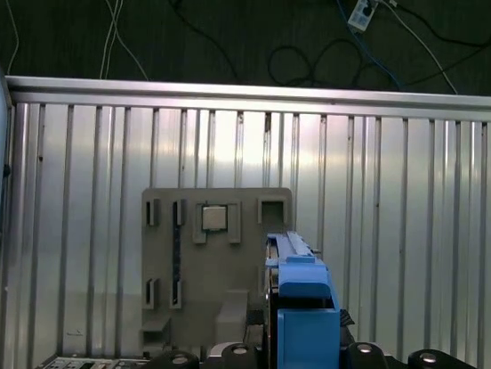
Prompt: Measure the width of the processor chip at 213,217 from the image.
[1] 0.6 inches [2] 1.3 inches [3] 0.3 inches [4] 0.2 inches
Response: [2] 1.3 inches

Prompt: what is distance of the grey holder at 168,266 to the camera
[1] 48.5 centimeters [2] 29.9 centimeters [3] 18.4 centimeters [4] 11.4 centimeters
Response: [1] 48.5 centimeters

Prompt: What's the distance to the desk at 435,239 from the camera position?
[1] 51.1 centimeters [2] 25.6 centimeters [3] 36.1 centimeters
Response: [1] 51.1 centimeters

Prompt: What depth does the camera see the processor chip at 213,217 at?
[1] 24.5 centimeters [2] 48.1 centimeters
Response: [2] 48.1 centimeters

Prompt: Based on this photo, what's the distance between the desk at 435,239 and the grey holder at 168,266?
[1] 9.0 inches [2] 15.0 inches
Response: [2] 15.0 inches

